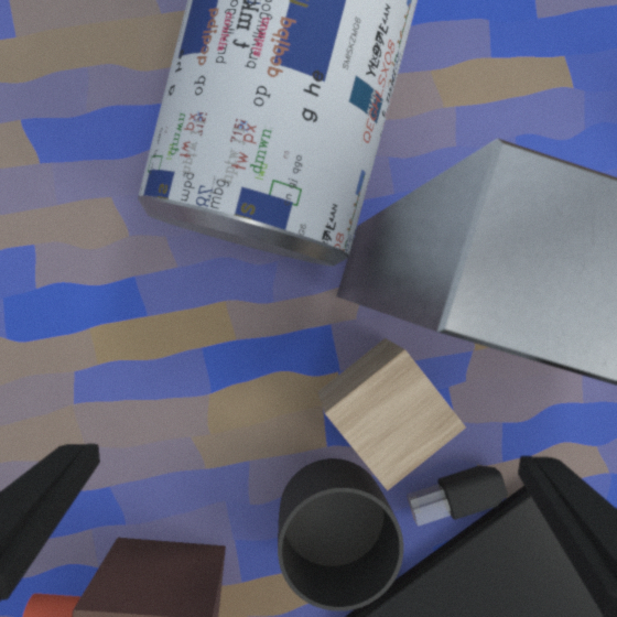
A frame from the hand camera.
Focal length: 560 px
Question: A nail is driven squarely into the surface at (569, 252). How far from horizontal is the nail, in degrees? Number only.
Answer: 90

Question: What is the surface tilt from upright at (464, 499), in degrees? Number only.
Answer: 90

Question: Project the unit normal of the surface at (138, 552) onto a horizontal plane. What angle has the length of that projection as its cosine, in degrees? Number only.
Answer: 0

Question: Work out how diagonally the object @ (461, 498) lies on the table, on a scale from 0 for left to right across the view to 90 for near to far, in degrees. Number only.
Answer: 17

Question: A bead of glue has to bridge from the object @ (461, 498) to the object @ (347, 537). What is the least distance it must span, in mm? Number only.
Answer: 9

